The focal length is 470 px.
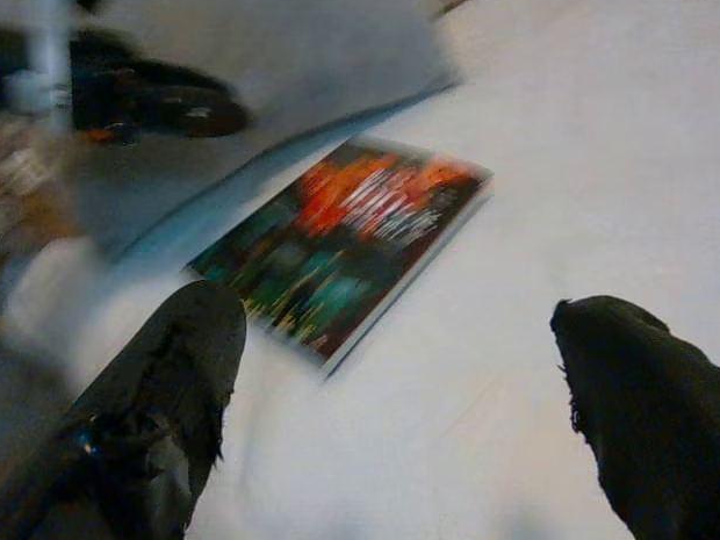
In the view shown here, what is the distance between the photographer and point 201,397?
0.246ft

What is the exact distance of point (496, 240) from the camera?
0.348 metres

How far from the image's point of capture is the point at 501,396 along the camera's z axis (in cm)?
26.4

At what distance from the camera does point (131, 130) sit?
0.297m

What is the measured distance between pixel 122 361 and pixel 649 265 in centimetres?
33.8

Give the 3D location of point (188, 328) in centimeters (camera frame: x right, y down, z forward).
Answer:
(-2.9, 1.0, 7.9)

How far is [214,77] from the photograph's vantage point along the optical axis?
348mm

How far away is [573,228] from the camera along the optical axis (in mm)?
347

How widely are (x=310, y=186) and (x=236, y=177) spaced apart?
0.274ft

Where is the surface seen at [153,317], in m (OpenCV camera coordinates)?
(-0.035, 0.008, 0.081)

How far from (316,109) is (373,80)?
2.52 inches

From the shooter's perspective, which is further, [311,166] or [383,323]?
[311,166]

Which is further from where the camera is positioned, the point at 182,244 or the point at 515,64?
the point at 515,64

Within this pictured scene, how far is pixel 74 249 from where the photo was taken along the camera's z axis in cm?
40.1

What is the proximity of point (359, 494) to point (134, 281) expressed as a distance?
9.91 inches

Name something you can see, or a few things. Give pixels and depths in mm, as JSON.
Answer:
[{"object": "book", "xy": [342, 242], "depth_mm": 349}]

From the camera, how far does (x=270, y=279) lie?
336 mm

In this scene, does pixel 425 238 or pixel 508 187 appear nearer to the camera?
pixel 425 238
